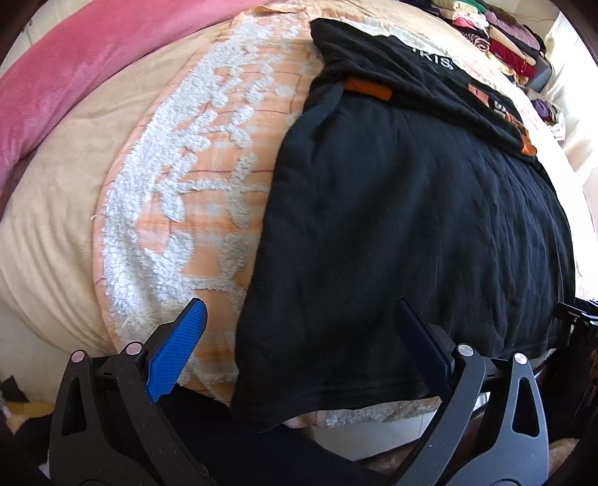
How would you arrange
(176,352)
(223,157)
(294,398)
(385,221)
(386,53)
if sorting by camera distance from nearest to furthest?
(176,352)
(294,398)
(385,221)
(223,157)
(386,53)

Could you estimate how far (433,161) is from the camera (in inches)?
5.80

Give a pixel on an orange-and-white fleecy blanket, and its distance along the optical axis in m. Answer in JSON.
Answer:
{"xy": [209, 157], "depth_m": 0.145}

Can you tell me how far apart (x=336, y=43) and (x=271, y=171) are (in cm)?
19.2

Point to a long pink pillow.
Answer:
[86, 63]

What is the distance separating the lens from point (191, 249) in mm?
122

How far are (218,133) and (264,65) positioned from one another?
0.413ft

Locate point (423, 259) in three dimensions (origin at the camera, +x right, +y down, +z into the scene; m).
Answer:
(0.074, 0.012, 0.122)

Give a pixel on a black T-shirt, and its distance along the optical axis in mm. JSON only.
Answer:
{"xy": [404, 224], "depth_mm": 125}

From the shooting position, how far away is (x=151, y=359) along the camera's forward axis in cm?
6.0

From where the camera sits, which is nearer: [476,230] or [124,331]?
[124,331]

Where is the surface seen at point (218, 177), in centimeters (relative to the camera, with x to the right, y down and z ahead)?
(-5.1, -4.0, 13.9)

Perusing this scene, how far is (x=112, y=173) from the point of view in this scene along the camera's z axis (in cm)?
13.4

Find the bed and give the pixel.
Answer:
(49, 232)

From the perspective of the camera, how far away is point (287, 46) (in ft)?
0.751

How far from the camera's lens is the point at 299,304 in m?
0.105

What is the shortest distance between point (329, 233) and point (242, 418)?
10.7 centimetres

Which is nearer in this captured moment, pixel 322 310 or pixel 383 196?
pixel 322 310

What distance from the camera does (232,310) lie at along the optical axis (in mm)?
118

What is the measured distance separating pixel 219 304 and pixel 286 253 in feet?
0.159

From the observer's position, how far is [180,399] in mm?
104
